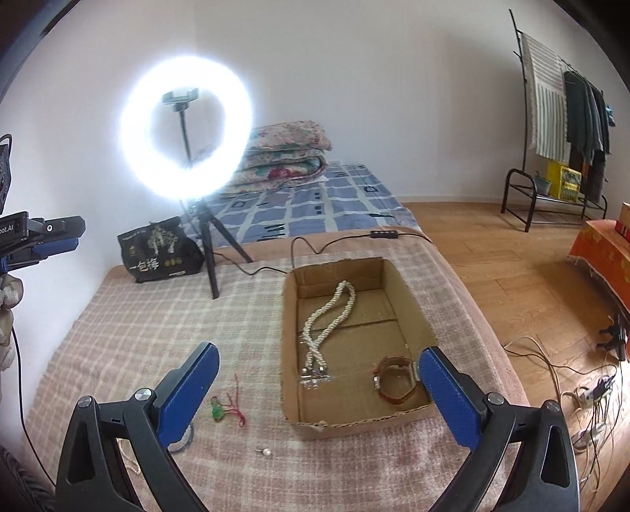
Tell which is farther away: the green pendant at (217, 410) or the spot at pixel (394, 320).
spot at pixel (394, 320)
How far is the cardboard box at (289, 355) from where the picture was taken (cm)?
28.9
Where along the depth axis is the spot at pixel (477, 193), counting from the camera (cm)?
158.6
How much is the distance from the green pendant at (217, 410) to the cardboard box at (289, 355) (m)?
0.126
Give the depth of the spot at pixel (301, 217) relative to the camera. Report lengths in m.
0.799
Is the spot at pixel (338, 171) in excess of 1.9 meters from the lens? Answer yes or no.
no
